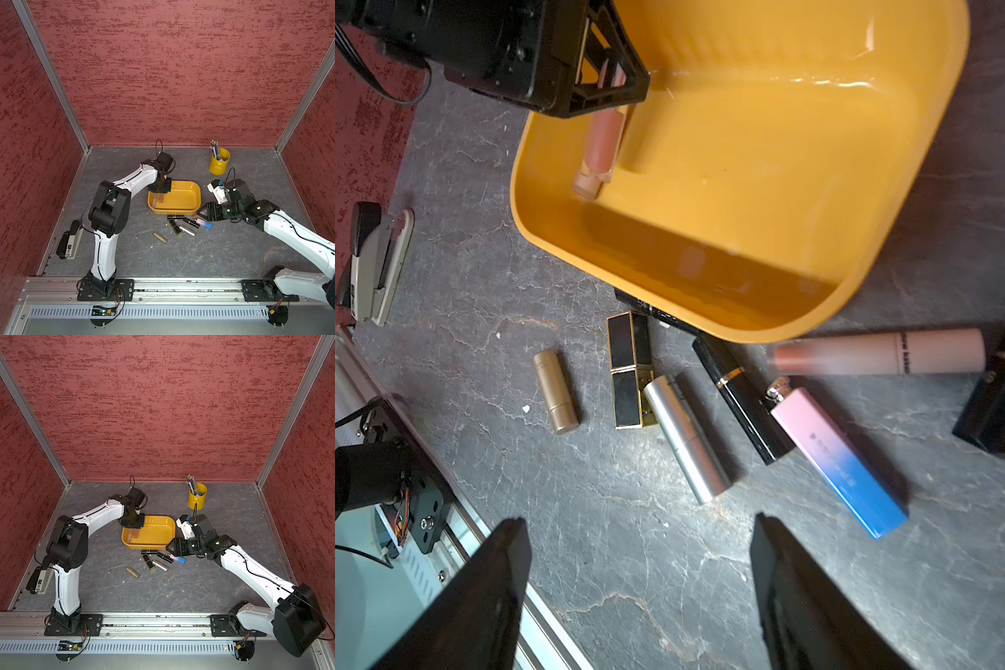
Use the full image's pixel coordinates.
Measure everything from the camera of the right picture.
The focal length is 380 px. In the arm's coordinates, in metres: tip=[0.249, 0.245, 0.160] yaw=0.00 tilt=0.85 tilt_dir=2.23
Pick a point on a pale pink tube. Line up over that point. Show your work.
Pale pink tube: pixel (601, 151)
Spot straight below the gripper: (787, 462)
Offset right in the picture ≈ -0.106 m
Offset up in the picture ≈ 0.199 m
Picture right, in the arm's axes = (cos(yaw), sin(yaw)) = (cos(0.00), sin(0.00)) = (1.000, 0.000)
Picture up, in the arm's axes = (-sin(yaw), cos(yaw)) = (0.000, 1.000)
Move = offset right * picture right + offset up * picture up = -0.106 * (1.000, 0.000) + 0.199 * (0.000, 1.000) = (-0.106, 0.199) m
Goal = tip + move = (0.249, 0.245) + (-0.106, 0.199) = (0.143, 0.444) m
Distance to move = sqrt((-0.106)^2 + 0.199^2) = 0.225 m
Lined up before moving (within 0.02 m)? 0.225 >= 0.02, so no
